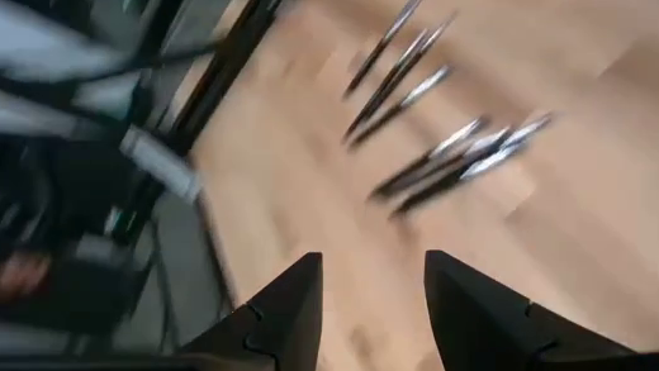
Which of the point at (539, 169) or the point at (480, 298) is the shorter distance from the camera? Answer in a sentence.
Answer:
Comparing how far the point at (539, 169) and the point at (480, 298) are from the camera, the nearer is the point at (480, 298).
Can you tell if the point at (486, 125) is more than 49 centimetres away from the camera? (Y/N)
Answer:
N
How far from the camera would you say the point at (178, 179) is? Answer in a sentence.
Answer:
From where the picture was taken, the point at (178, 179) is about 70.2 centimetres away.
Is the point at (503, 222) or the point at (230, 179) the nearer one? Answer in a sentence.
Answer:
For the point at (503, 222) versus the point at (230, 179), closer to the camera is the point at (503, 222).
